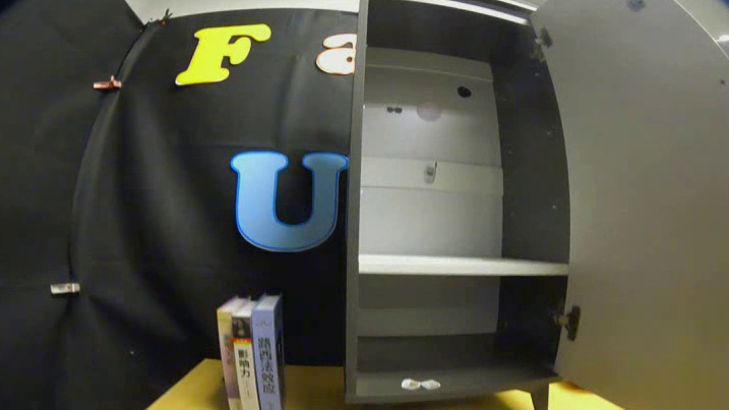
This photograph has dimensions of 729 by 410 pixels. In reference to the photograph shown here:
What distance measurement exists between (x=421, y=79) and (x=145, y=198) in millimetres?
828

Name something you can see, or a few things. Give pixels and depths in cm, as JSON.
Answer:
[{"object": "dark cabinet", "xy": [454, 201], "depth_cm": 73.5}]

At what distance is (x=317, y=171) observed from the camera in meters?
0.877

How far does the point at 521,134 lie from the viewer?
0.656 m

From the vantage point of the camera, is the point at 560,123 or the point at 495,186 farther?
the point at 495,186

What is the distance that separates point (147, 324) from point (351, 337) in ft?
2.312

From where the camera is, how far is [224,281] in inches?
30.97

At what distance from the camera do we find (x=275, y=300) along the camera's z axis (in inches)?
21.31

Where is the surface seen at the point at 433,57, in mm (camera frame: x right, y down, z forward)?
(184, -472, 804)

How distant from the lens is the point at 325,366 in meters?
0.757

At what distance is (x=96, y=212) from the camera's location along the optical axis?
0.721m

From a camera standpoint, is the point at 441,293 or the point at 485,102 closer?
the point at 441,293

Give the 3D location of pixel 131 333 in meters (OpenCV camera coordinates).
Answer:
(-0.688, 0.381, 0.699)

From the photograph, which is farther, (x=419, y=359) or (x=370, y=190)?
(x=370, y=190)

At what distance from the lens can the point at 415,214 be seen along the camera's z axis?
0.725m

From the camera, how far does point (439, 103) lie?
0.779 metres

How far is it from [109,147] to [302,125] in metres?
0.615

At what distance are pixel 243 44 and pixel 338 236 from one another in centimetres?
81.2
